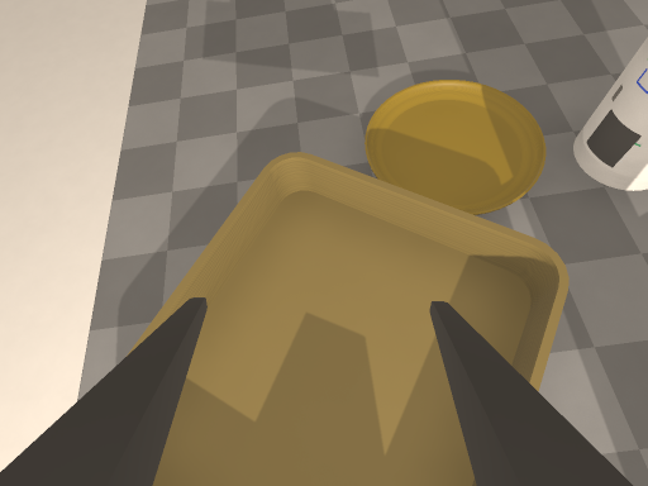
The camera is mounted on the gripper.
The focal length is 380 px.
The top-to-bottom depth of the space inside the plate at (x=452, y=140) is 1cm.
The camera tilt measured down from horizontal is 63 deg.
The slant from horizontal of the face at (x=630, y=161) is 90 deg.
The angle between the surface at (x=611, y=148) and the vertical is 0 deg.
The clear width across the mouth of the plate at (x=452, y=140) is 14cm.
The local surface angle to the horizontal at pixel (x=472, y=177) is 0 deg.
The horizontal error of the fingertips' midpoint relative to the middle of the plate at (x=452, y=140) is 20cm.
